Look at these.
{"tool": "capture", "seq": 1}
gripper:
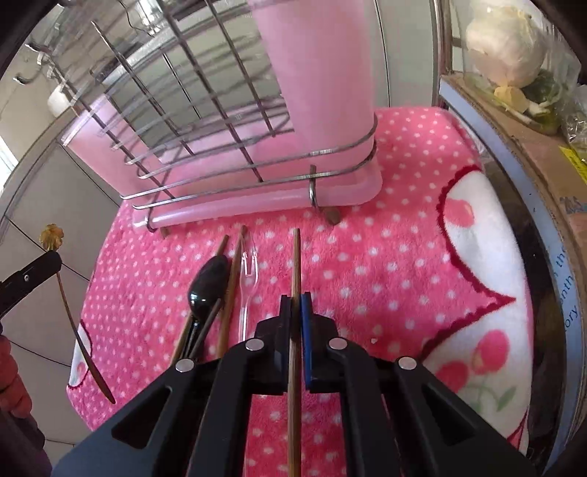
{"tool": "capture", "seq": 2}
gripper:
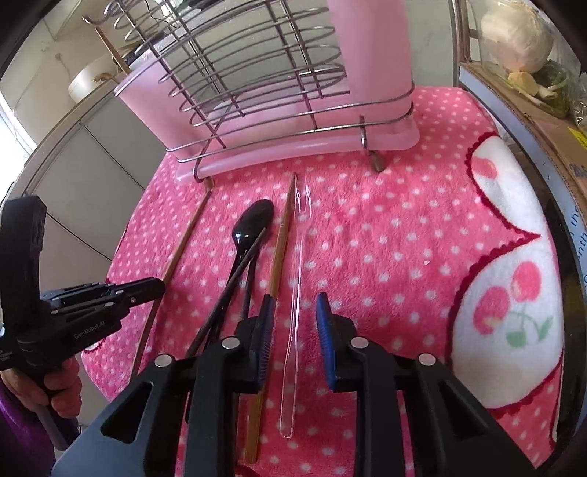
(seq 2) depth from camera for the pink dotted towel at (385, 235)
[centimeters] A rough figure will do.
15 centimetres
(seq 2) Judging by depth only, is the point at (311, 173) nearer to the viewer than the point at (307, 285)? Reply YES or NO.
NO
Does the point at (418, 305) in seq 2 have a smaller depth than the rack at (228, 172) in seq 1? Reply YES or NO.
YES
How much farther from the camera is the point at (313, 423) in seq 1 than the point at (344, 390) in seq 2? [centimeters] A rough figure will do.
4 centimetres
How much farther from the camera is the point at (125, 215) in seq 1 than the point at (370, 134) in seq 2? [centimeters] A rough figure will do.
12 centimetres
